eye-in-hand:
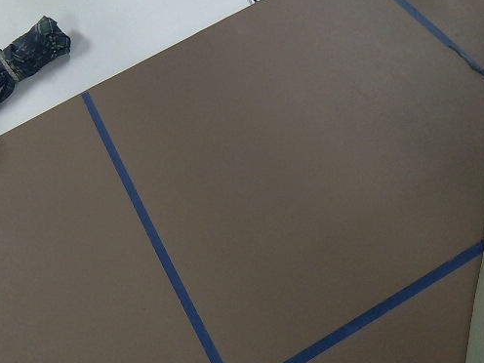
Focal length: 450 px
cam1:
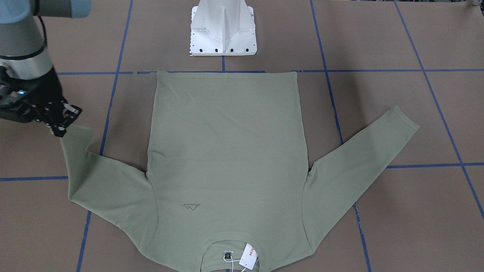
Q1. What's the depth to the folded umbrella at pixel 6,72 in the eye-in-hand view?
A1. 27.4 inches

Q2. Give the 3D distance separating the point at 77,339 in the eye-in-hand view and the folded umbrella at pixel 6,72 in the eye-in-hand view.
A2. 18.3 inches

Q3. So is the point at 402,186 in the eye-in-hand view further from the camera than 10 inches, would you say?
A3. yes

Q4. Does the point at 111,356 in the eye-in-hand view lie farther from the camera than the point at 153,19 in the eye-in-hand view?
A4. no

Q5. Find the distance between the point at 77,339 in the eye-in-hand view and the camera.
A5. 17.1 inches

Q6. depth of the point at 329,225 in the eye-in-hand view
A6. 17.9 inches

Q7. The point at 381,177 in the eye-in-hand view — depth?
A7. 18.6 inches

